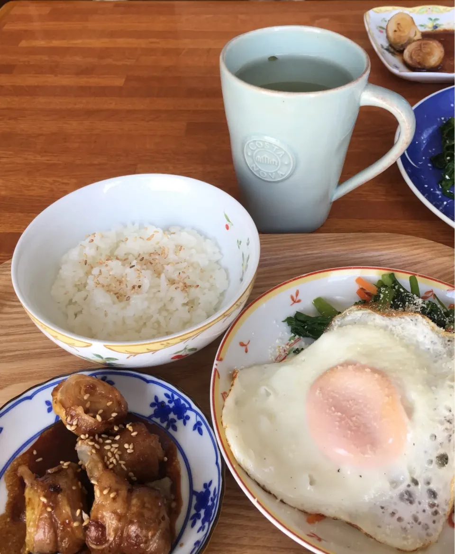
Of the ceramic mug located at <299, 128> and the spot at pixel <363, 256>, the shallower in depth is the ceramic mug located at <299, 128>.
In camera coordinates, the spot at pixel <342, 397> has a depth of 34.1 centimeters.
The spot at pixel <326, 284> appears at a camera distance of 37.6 centimeters.
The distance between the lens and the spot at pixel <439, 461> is 32.4 centimeters.
